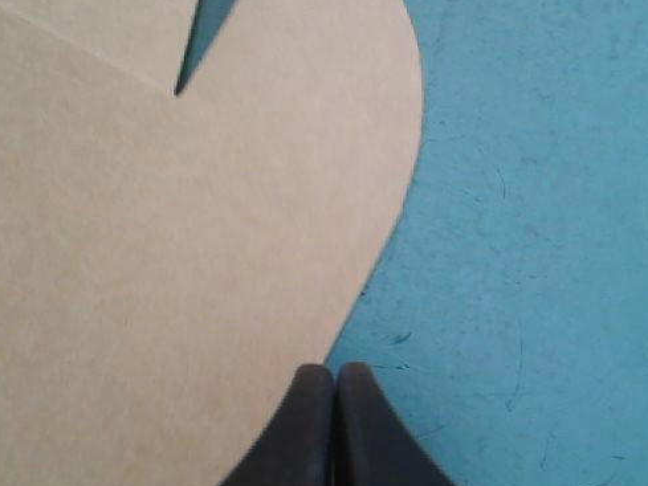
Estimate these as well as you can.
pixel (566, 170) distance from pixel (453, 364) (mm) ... 91
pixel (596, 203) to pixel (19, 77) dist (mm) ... 232
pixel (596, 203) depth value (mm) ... 261
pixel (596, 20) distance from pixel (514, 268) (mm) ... 113
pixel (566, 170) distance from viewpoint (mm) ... 264
